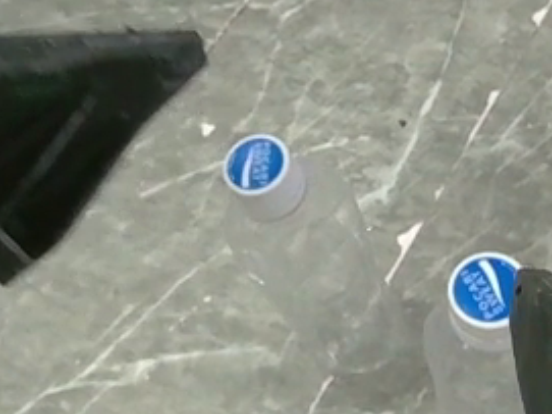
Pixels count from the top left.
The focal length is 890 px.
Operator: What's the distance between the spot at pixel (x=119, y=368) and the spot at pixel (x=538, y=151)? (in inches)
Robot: 12.1 in.
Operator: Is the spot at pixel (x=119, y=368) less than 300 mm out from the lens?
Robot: No.
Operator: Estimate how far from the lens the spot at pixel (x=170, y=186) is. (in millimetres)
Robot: 640 mm.
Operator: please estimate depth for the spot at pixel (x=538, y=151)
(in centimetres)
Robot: 57.4 cm.
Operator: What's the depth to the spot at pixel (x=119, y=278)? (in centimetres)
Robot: 61.3 cm.
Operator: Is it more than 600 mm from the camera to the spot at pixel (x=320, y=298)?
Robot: No.
